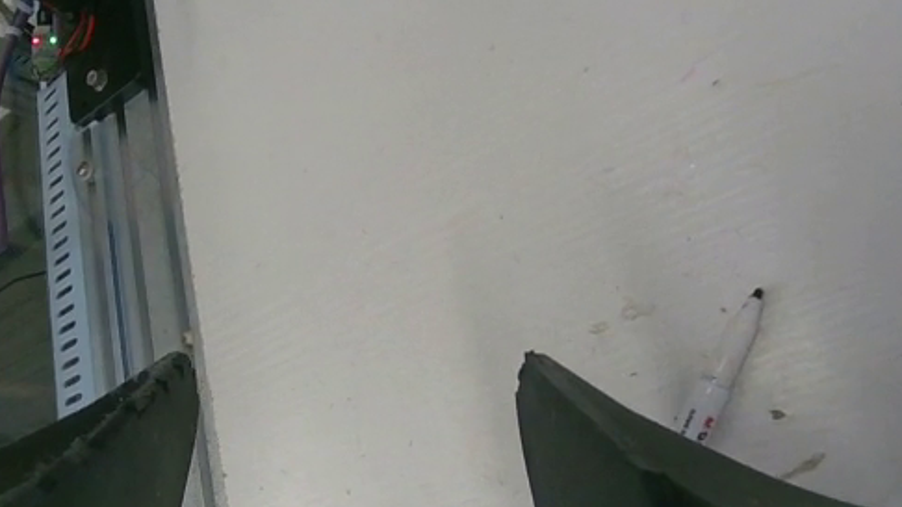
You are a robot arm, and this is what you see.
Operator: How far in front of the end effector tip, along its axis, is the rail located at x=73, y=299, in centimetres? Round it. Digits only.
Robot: 19
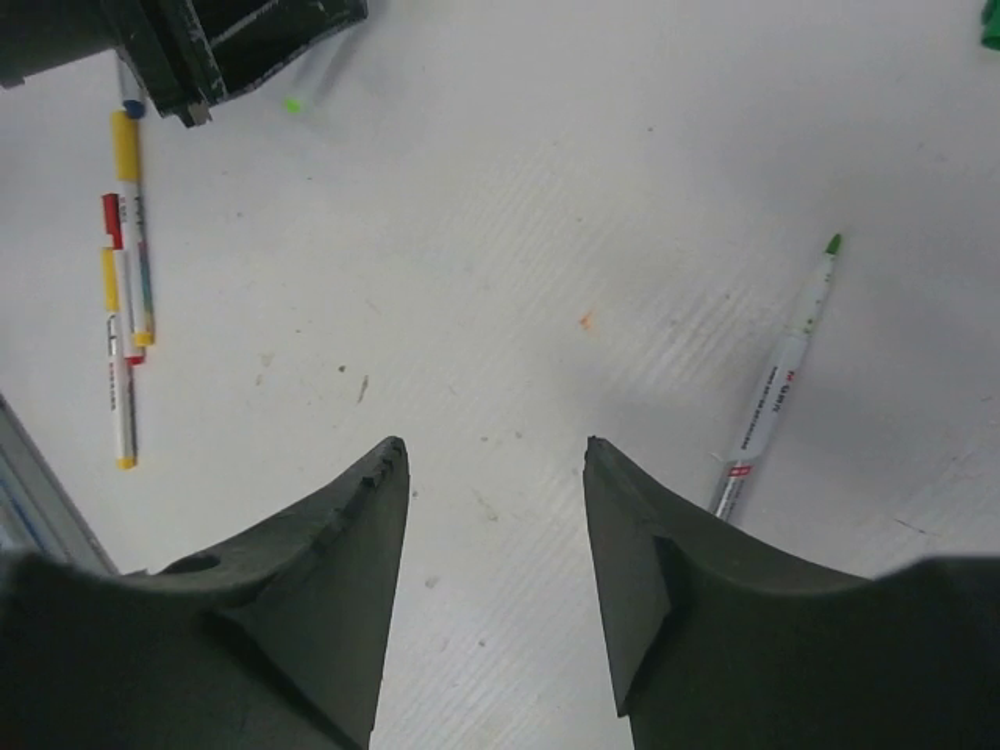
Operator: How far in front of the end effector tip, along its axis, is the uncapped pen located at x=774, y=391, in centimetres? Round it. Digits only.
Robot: 5
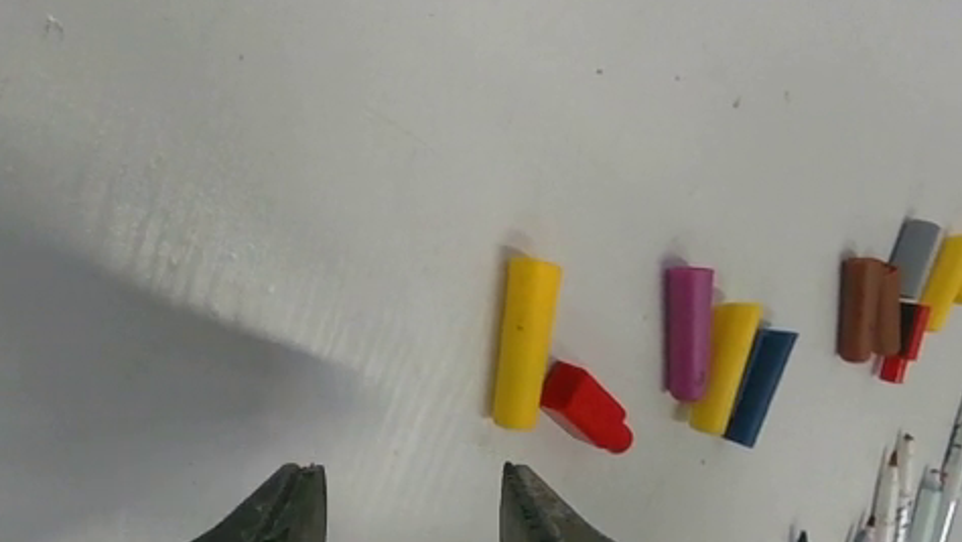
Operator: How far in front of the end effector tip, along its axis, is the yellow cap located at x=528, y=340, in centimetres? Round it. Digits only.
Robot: 5
